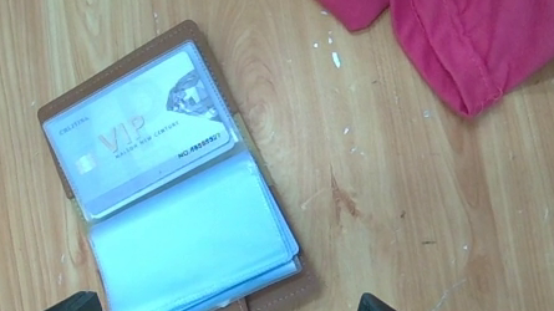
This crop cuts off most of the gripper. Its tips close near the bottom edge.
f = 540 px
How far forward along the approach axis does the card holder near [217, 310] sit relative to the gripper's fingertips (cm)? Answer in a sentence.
The forward distance from the fingertips along the approach axis to the card holder near [217, 310] is 5.8 cm.
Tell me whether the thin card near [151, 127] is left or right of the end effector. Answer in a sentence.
To center on the thin card near [151, 127], the arm must translate left.
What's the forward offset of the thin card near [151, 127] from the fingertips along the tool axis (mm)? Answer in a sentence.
Depth-wise, along the approach, the thin card near [151, 127] lies in front of the fingers by 143 mm.
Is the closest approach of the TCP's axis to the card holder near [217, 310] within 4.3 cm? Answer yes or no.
No
